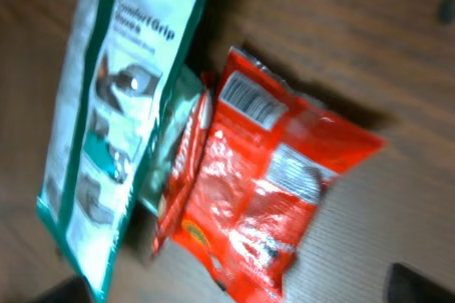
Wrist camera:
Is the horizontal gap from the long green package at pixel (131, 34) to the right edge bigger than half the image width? yes
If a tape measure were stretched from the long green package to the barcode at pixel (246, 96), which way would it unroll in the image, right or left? right
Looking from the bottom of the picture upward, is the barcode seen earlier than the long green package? yes
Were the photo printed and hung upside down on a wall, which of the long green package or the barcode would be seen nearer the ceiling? the barcode
